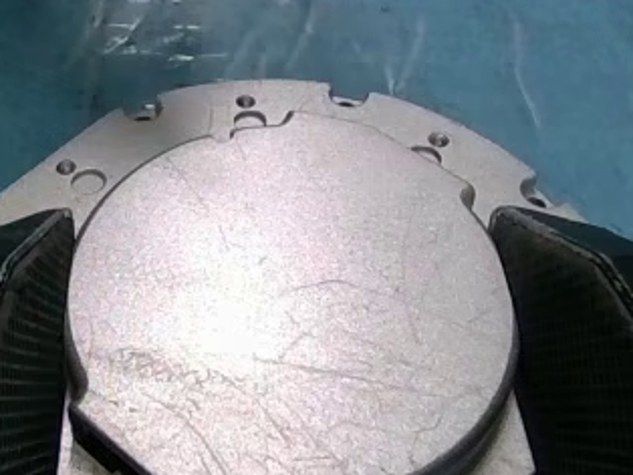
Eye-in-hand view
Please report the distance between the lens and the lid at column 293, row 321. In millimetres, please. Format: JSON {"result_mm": 90}
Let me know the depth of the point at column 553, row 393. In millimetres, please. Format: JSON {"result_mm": 89}
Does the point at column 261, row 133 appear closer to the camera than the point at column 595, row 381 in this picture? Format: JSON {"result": false}
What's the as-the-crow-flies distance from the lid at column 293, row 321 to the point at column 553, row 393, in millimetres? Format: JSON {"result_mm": 28}
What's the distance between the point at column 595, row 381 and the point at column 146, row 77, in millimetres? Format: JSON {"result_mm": 142}
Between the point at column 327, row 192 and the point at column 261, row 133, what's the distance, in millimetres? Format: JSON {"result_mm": 15}
